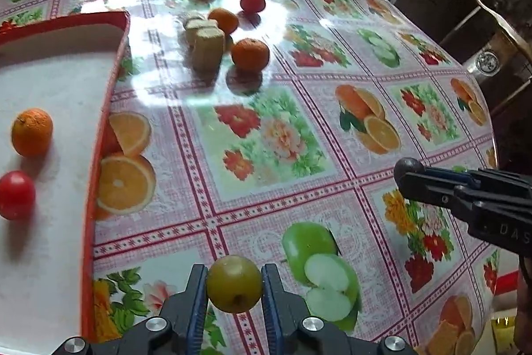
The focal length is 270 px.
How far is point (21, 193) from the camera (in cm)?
13.1
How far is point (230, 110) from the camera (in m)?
0.21
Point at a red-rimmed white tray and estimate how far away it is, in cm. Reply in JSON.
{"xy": [14, 294], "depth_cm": 12.5}
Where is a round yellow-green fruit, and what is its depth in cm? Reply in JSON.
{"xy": [233, 283], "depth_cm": 10.6}
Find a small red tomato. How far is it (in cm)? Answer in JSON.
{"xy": [14, 196], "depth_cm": 12.7}
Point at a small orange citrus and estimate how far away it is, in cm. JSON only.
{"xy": [31, 131], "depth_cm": 14.4}
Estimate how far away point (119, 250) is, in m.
0.15
